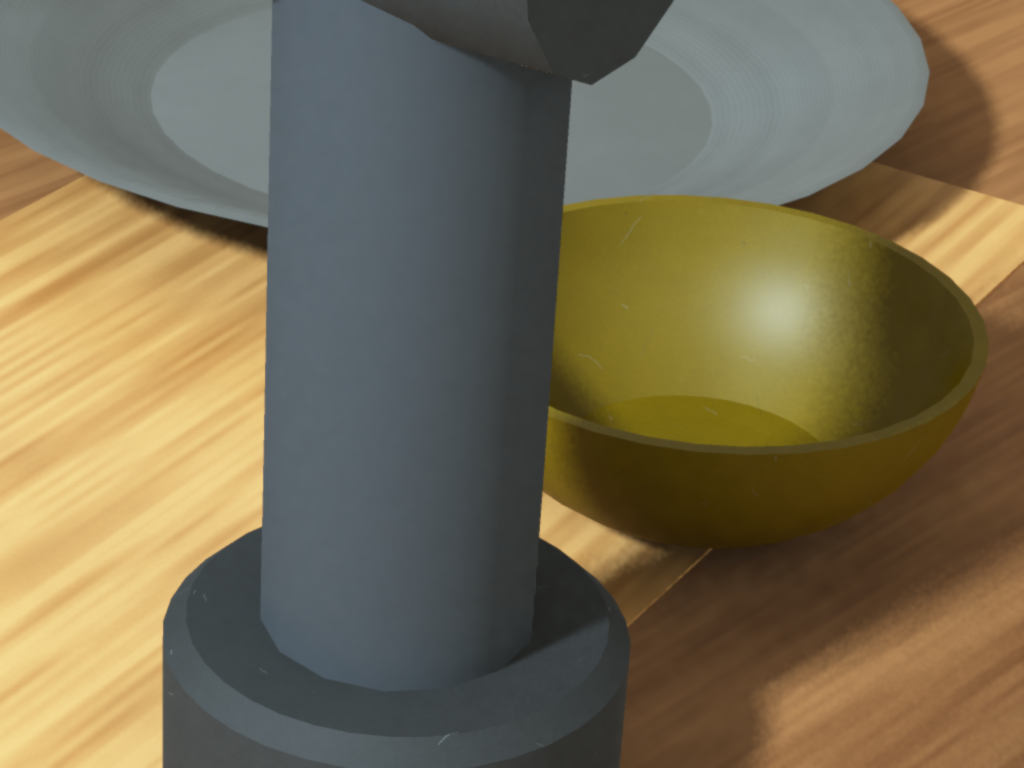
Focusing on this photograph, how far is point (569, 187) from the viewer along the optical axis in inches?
29.39

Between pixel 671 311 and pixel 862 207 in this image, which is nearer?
pixel 671 311

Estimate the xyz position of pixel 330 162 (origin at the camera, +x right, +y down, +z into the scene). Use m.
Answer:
(-0.028, -0.034, 0.456)

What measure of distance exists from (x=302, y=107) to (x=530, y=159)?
0.036 metres

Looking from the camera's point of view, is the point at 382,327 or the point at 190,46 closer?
the point at 382,327

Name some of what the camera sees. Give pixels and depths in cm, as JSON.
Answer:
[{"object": "bowl", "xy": [745, 369], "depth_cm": 65.8}]

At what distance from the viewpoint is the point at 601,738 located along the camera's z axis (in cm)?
50.8

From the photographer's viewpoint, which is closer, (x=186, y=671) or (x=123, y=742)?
(x=186, y=671)

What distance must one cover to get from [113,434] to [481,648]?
0.160 m

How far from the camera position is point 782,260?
0.659 meters

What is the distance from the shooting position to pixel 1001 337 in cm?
70.0

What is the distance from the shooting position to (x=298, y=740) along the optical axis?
48.9cm

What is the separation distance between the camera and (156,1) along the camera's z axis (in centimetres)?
82.4

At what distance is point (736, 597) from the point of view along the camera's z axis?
596mm

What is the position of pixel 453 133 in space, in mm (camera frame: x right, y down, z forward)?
(-9, -38, 450)

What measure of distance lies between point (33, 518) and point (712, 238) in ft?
0.533

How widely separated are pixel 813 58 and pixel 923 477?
19.3cm

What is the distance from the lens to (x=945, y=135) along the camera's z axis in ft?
2.624
